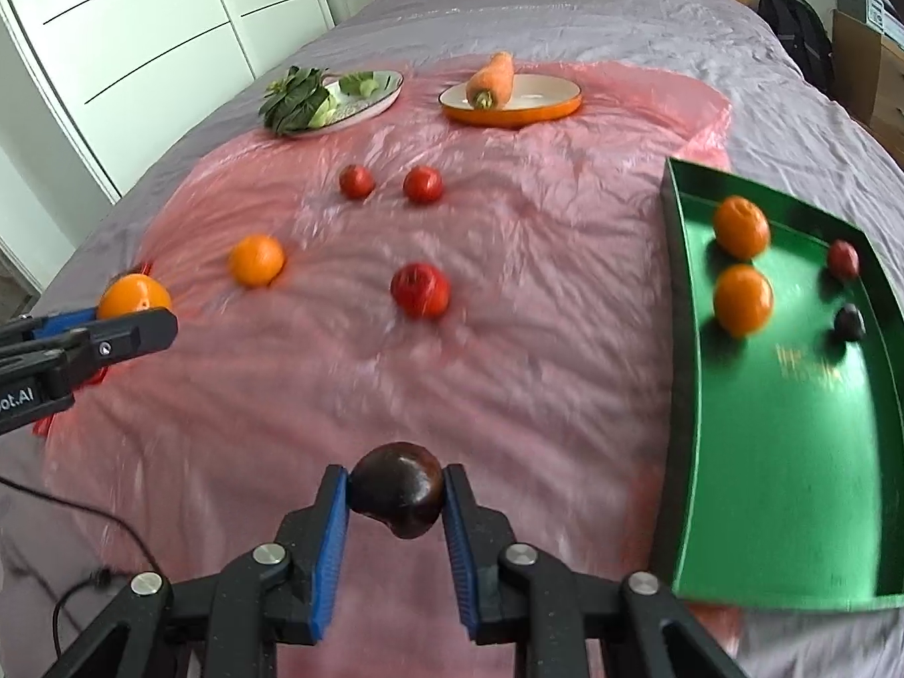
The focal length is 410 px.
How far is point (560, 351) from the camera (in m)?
0.203
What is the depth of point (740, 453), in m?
0.147
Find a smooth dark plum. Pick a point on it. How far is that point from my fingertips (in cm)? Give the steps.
Where the fingertips would meet: pixel (395, 483), depth ≈ 12.9 cm
Smooth dark plum: pixel (397, 490), depth ≈ 10.8 cm
Ahead = object depth - fingertip depth = 10.8 - 12.9 = -2.1 cm
Right of the fingertips ≈ 0.0 cm
Down from the fingertips ≈ -0.4 cm
Distance = √(ahead² + right² + down²) = √((-2.1)² + 0.0² + (-0.4)²) = 2.1 cm
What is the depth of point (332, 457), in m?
0.204
